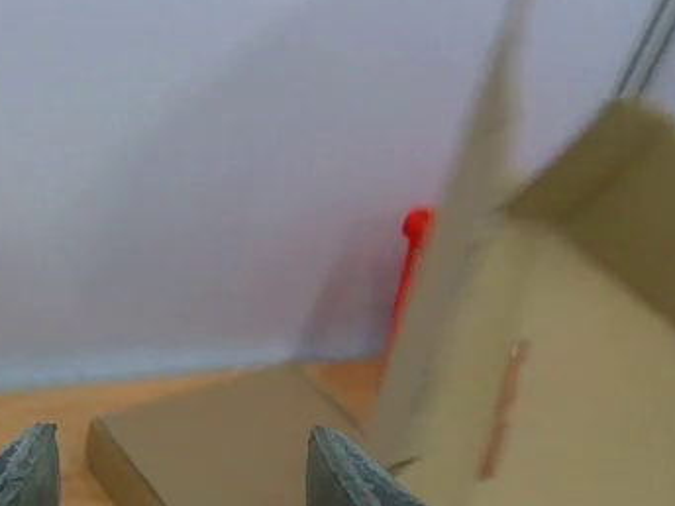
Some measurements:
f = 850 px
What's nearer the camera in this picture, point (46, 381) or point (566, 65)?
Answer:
point (46, 381)
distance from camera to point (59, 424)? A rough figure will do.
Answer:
86 cm
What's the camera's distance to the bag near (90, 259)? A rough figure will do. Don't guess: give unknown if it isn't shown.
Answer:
unknown
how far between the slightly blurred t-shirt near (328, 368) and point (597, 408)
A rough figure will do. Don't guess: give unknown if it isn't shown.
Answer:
unknown
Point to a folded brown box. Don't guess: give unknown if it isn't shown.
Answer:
(228, 483)
